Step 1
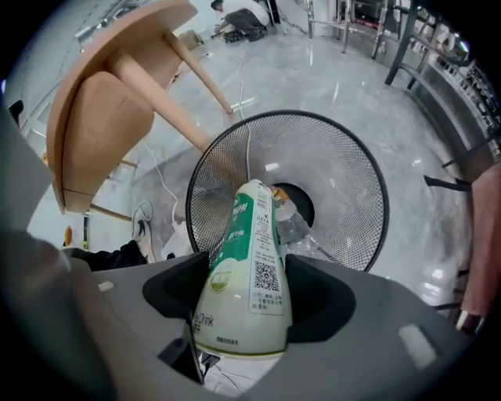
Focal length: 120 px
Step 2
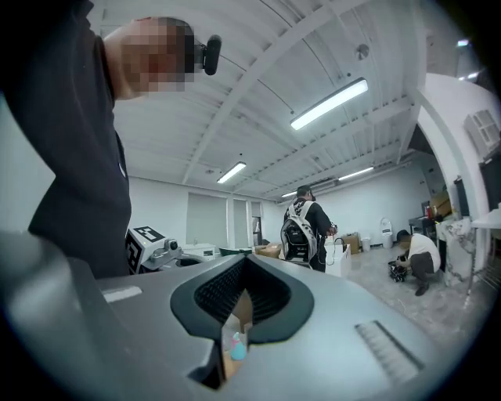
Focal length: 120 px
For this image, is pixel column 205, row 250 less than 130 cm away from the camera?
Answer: No.
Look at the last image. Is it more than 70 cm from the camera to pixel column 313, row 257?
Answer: Yes.
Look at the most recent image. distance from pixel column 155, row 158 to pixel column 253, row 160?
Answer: 244.8 cm
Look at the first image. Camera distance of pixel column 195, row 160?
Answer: Around 53.4 cm.
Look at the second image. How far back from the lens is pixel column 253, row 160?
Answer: It's about 298.4 cm away.
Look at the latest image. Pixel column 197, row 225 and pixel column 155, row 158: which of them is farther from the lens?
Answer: Pixel column 197, row 225 lies farther out.
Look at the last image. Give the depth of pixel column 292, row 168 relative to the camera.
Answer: 345.7 cm from the camera.
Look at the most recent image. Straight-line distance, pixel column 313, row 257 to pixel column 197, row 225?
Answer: They're about 369.9 cm apart.
